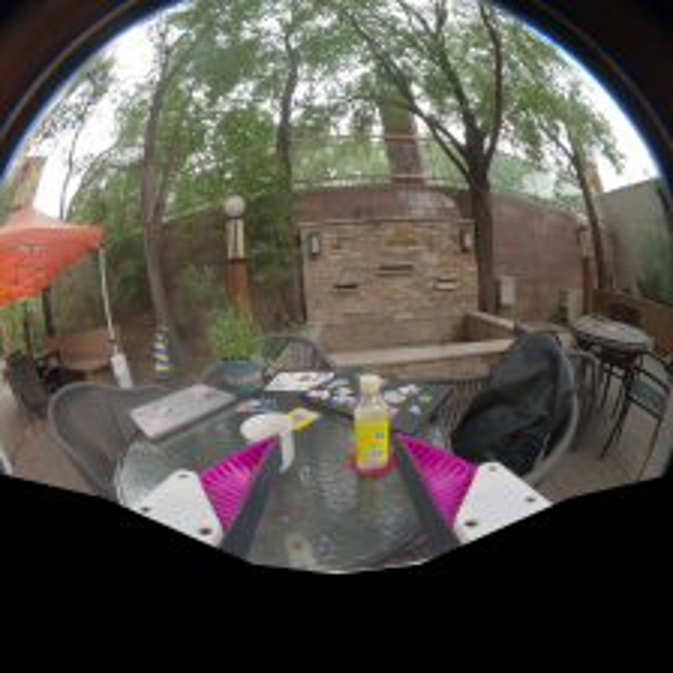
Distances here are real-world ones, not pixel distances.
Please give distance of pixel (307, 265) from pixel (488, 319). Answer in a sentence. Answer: It's about 8 ft.
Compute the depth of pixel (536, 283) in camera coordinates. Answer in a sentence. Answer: I'd say 11 ft.
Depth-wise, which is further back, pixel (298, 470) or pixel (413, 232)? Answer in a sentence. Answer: Pixel (413, 232) sits farther back.
